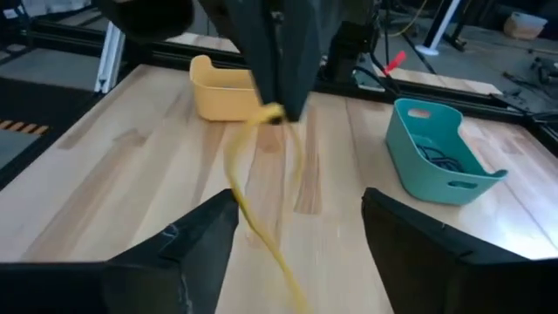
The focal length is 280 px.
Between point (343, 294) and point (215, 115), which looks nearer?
point (343, 294)

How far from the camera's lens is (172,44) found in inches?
21.17

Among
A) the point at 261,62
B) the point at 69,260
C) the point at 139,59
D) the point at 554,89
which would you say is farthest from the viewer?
the point at 554,89

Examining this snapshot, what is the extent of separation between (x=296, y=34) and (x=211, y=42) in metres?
0.59

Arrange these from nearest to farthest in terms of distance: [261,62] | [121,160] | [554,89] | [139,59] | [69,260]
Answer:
[261,62] → [69,260] → [121,160] → [139,59] → [554,89]

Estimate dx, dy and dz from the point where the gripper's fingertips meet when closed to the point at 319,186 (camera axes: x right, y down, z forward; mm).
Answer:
(41, 17, 229)

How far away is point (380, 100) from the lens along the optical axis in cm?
52.1

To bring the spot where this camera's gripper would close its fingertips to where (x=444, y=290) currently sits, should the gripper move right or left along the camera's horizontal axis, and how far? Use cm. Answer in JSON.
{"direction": "right", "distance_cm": 2.8}

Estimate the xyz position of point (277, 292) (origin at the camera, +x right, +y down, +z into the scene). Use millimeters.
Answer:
(1, 114, 236)

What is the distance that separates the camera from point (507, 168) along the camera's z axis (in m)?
0.42

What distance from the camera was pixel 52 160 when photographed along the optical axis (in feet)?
1.00

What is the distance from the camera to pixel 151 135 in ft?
1.19

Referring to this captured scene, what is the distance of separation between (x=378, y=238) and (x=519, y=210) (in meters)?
0.38

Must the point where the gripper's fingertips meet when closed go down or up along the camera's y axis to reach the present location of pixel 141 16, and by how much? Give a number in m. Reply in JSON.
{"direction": "up", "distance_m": 0.095}

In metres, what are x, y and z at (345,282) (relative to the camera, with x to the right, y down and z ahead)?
(0.062, 0.112, 0.251)

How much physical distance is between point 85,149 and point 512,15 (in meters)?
5.77

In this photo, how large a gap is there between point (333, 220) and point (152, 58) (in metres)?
0.42

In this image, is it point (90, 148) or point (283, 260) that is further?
point (90, 148)

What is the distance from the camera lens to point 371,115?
0.48 m

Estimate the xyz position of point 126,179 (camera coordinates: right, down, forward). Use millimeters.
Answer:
(-161, 25, 303)

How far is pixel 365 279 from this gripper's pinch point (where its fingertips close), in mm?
187

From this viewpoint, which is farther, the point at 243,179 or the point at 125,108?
the point at 125,108

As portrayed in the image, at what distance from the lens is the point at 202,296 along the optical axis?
0.232 ft

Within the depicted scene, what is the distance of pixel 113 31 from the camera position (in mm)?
425

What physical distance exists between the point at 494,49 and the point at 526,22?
0.63 m

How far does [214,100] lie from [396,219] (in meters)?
0.33

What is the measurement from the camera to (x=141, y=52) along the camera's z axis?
0.49 meters
